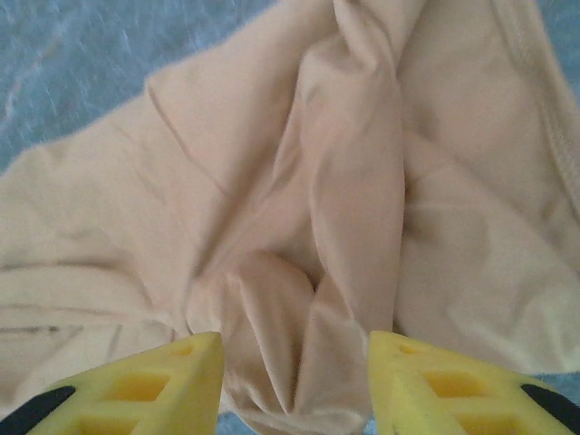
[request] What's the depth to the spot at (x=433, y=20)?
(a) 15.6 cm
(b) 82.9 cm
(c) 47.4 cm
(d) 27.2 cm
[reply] (a)
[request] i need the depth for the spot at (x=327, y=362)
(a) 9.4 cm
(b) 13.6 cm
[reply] (b)
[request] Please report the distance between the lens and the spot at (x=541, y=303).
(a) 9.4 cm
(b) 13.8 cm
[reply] (b)
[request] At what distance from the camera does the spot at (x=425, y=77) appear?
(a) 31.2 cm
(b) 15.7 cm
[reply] (b)
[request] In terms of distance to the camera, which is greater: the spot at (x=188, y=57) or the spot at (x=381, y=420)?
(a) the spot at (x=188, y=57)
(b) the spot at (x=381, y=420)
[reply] (a)
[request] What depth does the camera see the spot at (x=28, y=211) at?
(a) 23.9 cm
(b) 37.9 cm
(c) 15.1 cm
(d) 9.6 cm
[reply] (a)
